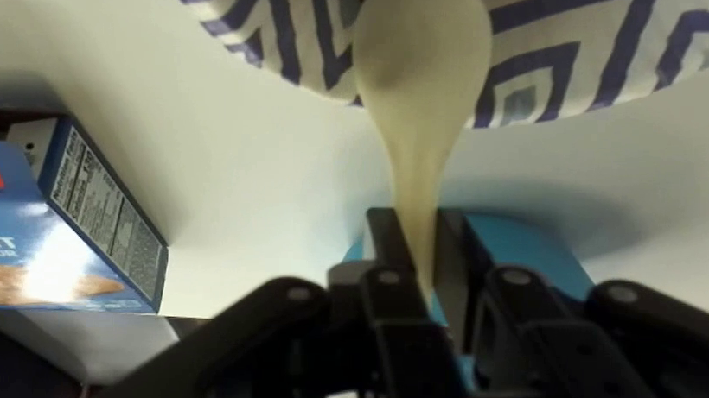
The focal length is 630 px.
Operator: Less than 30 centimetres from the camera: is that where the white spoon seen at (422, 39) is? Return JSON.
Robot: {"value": true}
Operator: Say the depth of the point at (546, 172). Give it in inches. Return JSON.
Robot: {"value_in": 11.2}
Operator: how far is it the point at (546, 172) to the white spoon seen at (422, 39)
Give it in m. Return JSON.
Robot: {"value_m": 0.143}
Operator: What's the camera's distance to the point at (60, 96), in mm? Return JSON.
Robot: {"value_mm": 237}
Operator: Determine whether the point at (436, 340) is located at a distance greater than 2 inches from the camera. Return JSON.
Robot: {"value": true}
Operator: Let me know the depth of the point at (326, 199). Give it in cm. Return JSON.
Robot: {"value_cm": 31.2}
